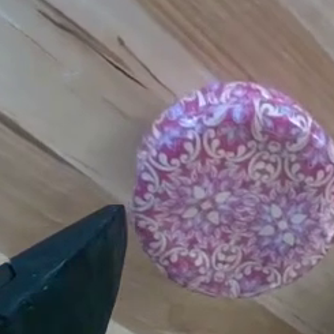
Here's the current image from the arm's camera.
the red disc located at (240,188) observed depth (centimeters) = 12.6
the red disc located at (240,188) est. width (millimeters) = 65
